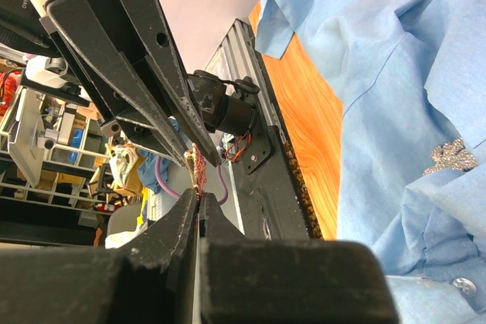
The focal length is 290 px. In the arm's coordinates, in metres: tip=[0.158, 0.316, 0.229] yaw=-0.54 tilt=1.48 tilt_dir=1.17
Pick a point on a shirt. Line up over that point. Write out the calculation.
Shirt: pixel (402, 53)
Spot straight below the gripper: (420, 247)
Gap right in the picture ≈ 0.068 m, ignoring height (the point only appears left of the landing spot because of the viewpoint)
Gap up in the picture ≈ 0.132 m
Picture right, in the arm's axes = (cos(yaw), sin(yaw)) = (cos(-0.54), sin(-0.54)) = (0.858, -0.514)
Picture up, in the arm's axes = (-sin(yaw), cos(yaw)) = (0.514, 0.858)
Move = gap right · picture right + gap up · picture up = 0.068 · (0.858, -0.514) + 0.132 · (0.514, 0.858) = (0.126, 0.078) m
Goal = tip + move = (0.158, 0.316) + (0.126, 0.078) = (0.284, 0.394) m
Distance to move = √(0.126² + 0.078²) = 0.148 m
Already lined up (within 0.02 m)? 0.148 ≥ 0.02, so no
